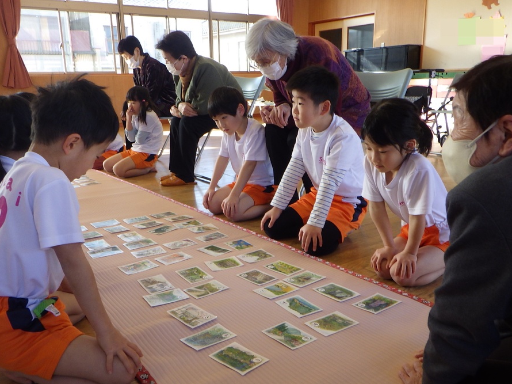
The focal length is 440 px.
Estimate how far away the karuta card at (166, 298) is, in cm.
160.8
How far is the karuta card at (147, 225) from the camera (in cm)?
249.6
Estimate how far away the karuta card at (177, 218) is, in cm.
260.9
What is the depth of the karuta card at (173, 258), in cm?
197.9
